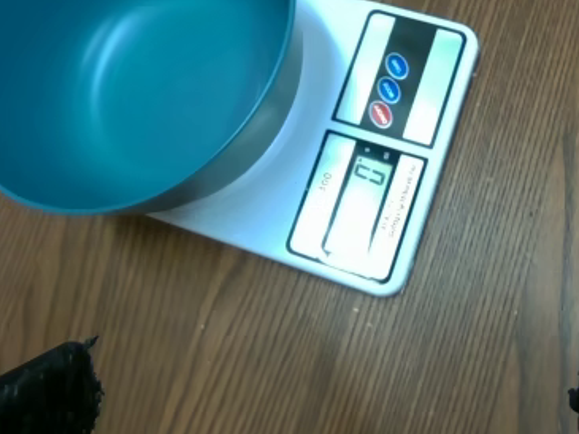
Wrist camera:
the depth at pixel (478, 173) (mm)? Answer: ~262 mm
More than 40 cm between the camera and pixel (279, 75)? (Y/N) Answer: N
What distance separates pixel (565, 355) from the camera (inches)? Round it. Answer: ~9 in
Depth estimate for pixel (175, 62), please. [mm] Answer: ~290 mm
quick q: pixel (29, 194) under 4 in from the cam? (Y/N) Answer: N
